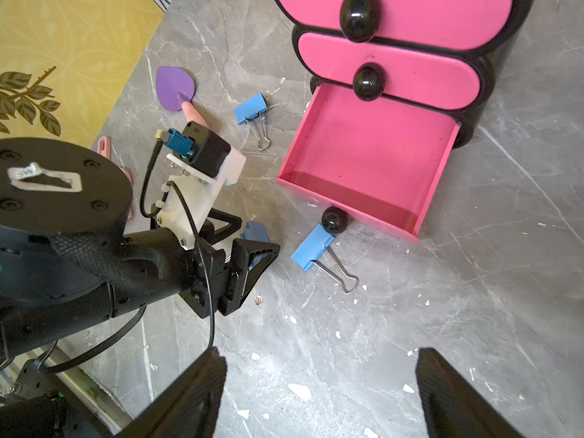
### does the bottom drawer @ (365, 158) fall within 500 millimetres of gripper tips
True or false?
true

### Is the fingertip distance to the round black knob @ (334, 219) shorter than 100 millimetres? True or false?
false

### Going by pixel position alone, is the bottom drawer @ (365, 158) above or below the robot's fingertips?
above

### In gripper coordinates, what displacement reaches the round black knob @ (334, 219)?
18 millimetres to the right; 33 millimetres down; 180 millimetres forward

